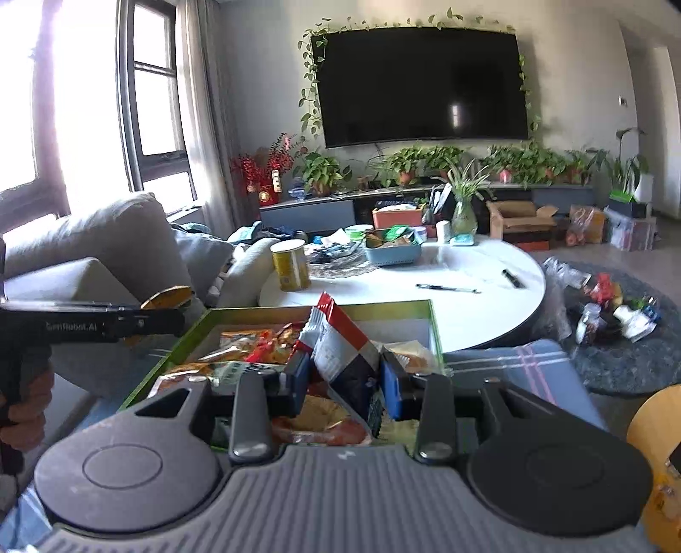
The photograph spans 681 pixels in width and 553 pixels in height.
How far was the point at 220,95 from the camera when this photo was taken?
192.8 cm

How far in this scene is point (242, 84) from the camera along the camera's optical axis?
2.025 m

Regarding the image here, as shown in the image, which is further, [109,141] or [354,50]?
[354,50]

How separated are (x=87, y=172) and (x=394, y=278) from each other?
5.124 feet

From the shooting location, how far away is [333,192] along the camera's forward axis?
2.218m

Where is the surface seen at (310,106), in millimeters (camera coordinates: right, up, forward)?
(-253, 1296, 2080)

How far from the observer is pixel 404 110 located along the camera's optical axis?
79.82 inches

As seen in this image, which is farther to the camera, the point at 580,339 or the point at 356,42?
the point at 356,42

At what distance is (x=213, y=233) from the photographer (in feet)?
7.030

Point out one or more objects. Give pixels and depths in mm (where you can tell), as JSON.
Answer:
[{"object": "round rug", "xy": [617, 366]}, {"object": "green box", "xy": [433, 323], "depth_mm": 308}, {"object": "white counter", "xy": [468, 306], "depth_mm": 622}, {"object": "red-and-white packet", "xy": [341, 353], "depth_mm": 124}]

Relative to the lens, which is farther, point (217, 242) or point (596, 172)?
point (596, 172)

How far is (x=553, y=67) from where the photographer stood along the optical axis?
1703mm

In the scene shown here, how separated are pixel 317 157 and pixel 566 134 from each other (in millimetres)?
2073

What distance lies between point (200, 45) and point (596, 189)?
330.9 cm

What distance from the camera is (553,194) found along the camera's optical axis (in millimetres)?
1958

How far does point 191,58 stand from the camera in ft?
5.270

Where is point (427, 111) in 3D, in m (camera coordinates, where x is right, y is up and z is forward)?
(0.605, 1.243, 2.014)

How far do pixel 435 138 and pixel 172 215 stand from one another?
6.316ft
